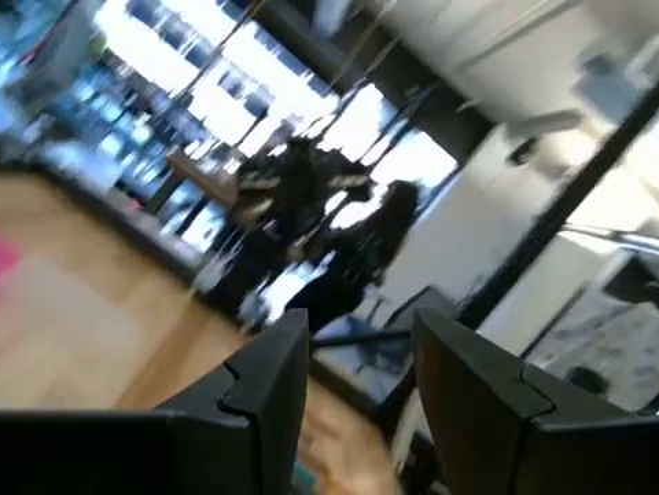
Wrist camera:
Q1. the camera and the point at (361, 136) less than 9 m apart?
A1. Yes

Q2. Between the point at (124, 178) and the point at (449, 102), which is further from where the shot was taken?
A2. point at (449, 102)

Q3. Measure how far the point at (449, 102) and the point at (139, 171) are from each other. In m, please. Digits only.
A3. 2.87

Q4. What is the true 3D distance from the point at (124, 178) to the point at (361, 136) (m)? Digits only.
A4. 2.12

Q5. How far apart are the point at (442, 285) and the point at (209, 26) in real space, point to point (m)? Digits only.
A5. 3.19

Q6. Tell me which of the point at (442, 285) and the point at (139, 171) sits nearer to the lens.
A6. point at (139, 171)

